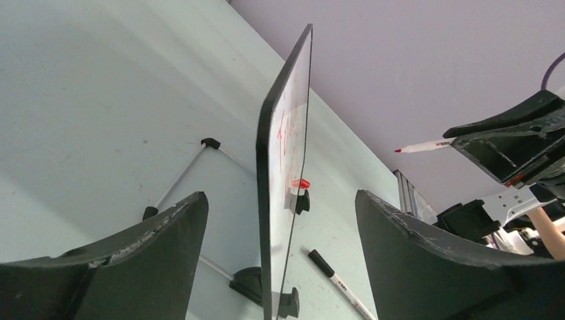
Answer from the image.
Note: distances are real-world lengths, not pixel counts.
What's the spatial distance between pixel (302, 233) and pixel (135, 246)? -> 334 mm
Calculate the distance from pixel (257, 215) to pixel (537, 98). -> 347 mm
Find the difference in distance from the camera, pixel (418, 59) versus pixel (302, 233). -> 353 mm
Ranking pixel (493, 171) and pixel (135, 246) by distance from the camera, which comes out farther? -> Pixel (493, 171)
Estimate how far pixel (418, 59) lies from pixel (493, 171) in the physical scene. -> 525 mm
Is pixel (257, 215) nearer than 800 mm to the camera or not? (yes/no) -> Yes
